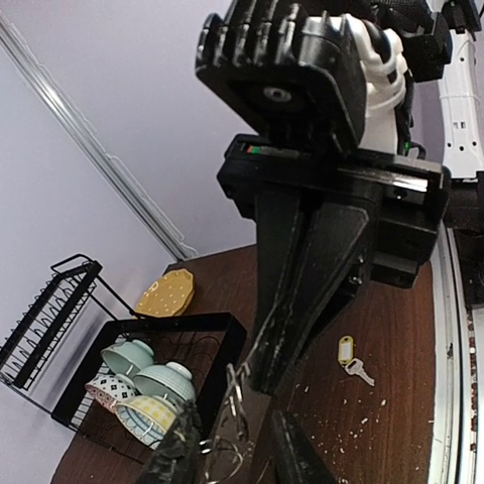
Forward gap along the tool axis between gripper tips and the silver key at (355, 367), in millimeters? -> 262 mm
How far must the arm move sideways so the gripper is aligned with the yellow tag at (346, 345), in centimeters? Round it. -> 16 cm to the right
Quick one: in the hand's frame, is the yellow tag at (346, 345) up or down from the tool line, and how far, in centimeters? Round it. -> 23 cm down
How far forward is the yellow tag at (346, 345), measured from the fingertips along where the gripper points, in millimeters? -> 304 mm
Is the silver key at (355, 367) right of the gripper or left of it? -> right
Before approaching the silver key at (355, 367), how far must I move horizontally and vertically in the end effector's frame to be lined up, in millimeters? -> 165 mm to the right, then 239 mm down
